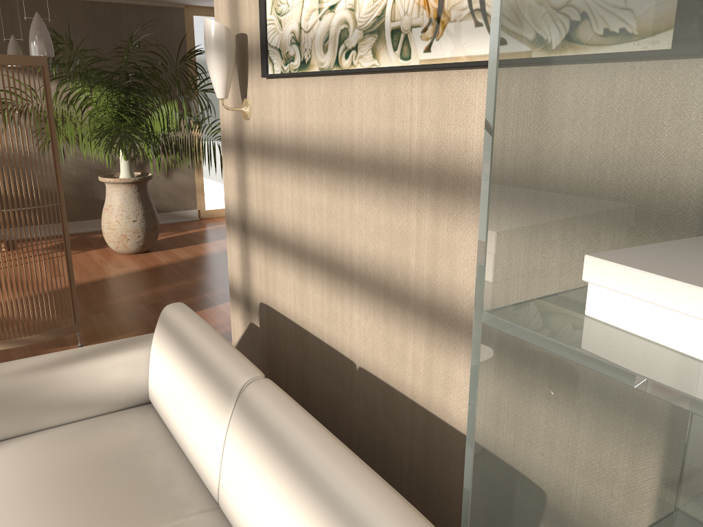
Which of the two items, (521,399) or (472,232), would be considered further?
(472,232)

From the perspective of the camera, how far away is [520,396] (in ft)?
1.72

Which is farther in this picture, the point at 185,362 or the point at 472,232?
the point at 185,362

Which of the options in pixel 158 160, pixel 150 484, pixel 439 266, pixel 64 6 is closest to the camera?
pixel 439 266

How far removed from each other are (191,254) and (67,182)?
1.85 metres

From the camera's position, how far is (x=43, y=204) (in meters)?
6.40

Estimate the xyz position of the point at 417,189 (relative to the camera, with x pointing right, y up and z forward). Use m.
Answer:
(0.17, 0.18, 1.52)

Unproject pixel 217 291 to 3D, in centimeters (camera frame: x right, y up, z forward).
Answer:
(-102, -22, 464)

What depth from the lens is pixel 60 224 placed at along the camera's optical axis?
652cm

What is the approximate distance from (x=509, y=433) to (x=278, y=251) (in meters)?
1.80

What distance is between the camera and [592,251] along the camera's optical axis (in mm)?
532

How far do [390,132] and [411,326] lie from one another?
0.52m

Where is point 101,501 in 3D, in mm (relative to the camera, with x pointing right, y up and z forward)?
(-668, -635, 1625)

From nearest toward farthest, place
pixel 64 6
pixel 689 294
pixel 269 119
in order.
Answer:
pixel 689 294
pixel 269 119
pixel 64 6

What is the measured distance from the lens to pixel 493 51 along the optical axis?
425 mm

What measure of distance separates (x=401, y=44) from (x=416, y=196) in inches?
14.5

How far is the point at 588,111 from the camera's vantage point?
1.60ft

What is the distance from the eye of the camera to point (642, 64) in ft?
1.67

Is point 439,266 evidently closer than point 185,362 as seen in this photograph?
Yes

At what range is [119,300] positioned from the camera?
4434 millimetres

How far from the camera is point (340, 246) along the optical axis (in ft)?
6.18

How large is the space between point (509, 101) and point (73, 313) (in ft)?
11.8

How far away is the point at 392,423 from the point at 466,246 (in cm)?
65
